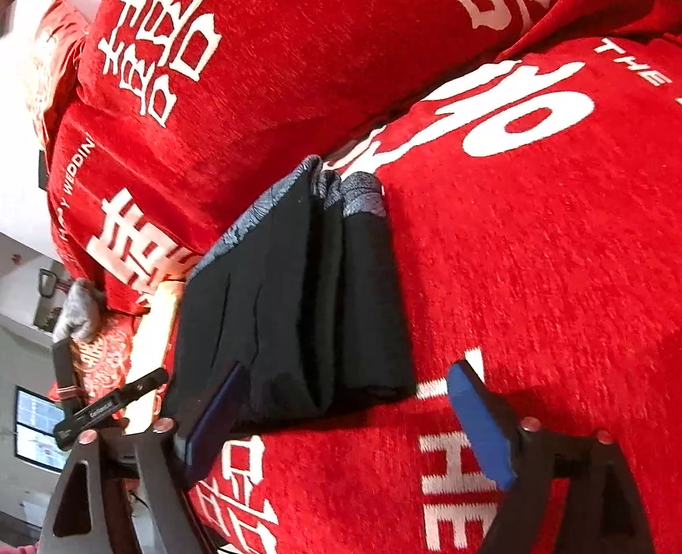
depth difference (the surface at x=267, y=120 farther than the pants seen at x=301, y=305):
0.17 metres
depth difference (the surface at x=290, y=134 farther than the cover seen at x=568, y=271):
0.23 metres
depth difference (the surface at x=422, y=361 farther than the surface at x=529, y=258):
0.02 metres
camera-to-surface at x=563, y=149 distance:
0.14 metres
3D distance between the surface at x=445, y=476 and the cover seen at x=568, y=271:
0.12 metres
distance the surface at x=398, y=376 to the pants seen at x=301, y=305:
0.06 metres
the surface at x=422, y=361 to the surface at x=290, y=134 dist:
0.32 metres
